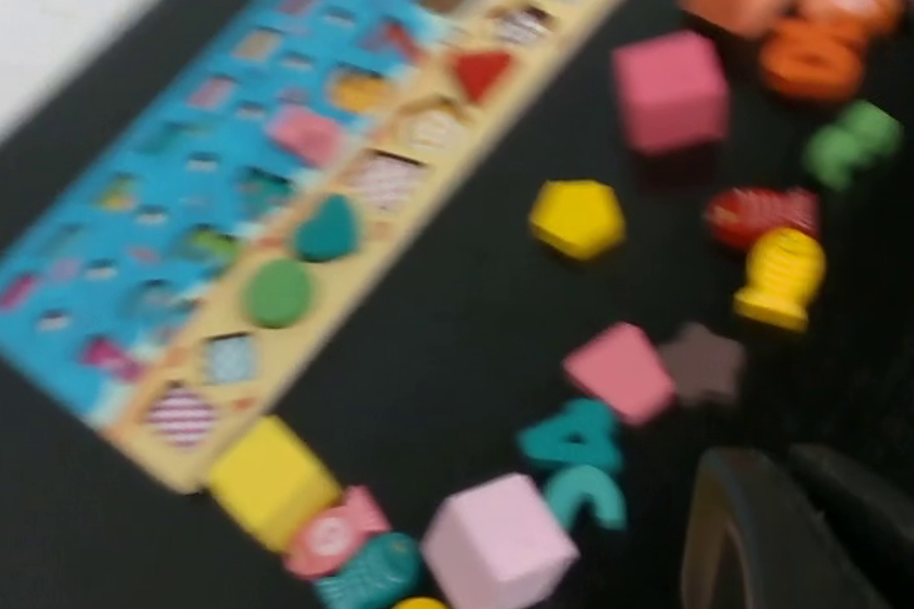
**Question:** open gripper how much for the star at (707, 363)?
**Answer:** About 3.1 cm.

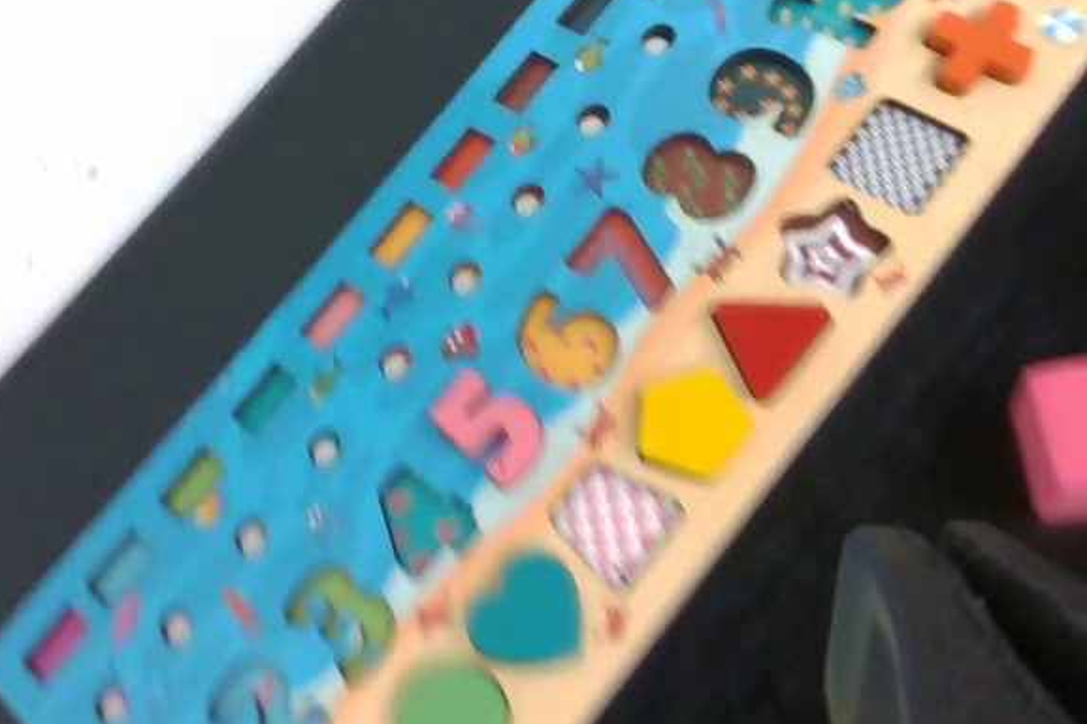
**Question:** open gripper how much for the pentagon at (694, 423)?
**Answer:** About 3.4 cm.

